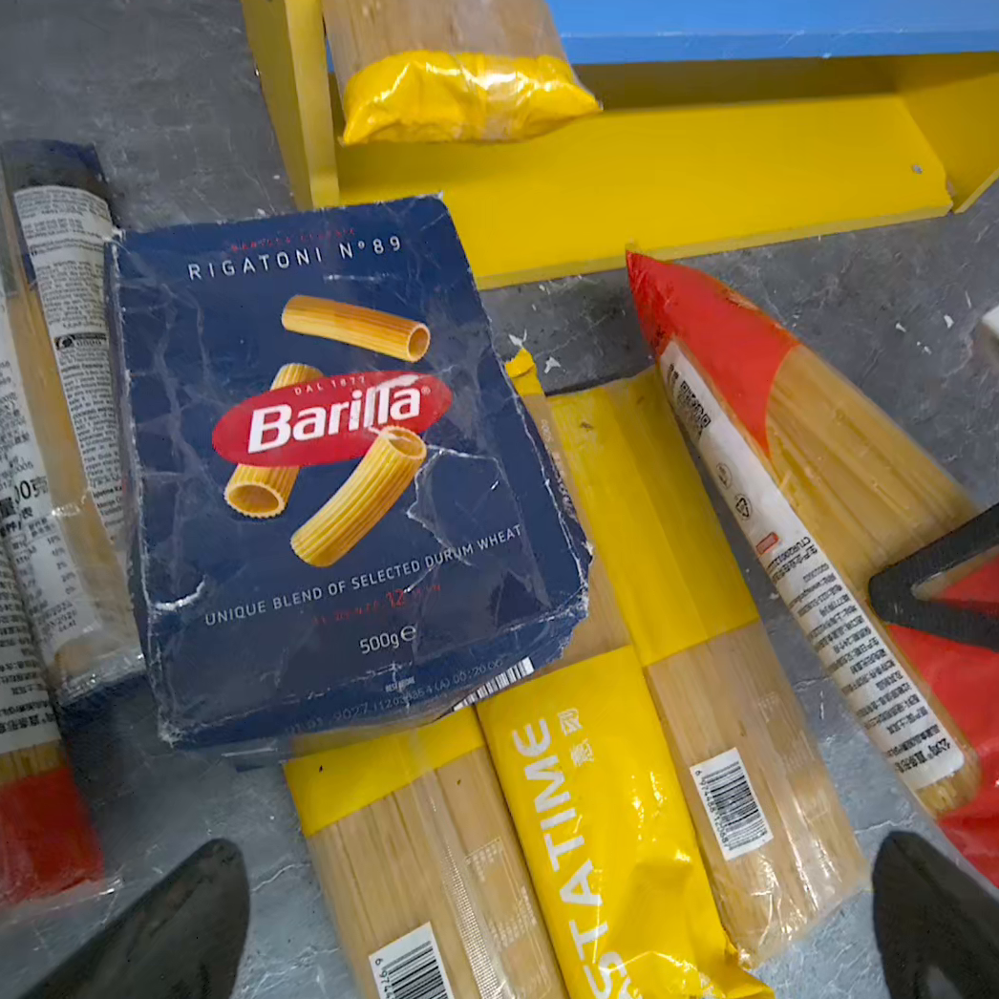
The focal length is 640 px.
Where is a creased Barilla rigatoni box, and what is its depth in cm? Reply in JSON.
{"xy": [363, 555], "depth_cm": 22.8}
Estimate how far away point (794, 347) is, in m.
0.270
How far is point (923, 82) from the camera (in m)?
0.524
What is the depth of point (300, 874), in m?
0.265
